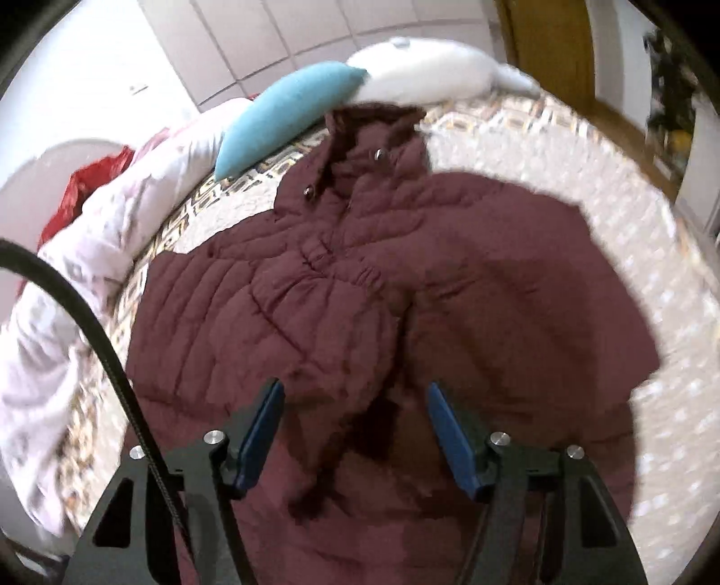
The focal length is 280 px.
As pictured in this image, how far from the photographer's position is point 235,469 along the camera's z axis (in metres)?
0.065

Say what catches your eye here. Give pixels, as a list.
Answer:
- folded sleeve (341, 324)
- jacket (517, 315)

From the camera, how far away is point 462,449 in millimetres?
77

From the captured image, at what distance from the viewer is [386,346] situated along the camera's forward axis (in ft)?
0.533

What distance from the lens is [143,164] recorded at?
20.77 inches

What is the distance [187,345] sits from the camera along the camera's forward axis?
0.760 ft

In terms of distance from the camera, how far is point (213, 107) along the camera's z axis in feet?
4.856

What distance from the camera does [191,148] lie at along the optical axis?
61.6 cm

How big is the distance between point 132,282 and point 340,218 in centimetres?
58.1

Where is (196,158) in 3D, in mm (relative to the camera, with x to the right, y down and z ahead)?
(-478, -451, 634)

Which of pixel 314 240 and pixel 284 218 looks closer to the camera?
pixel 314 240

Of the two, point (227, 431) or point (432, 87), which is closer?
point (227, 431)

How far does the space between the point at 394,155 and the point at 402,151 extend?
0.011 m

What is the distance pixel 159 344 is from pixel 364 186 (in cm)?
28.4

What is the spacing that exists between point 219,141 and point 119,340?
68.1 cm

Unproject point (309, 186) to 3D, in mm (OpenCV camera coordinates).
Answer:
(-56, -146, 304)

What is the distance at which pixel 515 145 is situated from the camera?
0.325 metres

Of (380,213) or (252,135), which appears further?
(252,135)
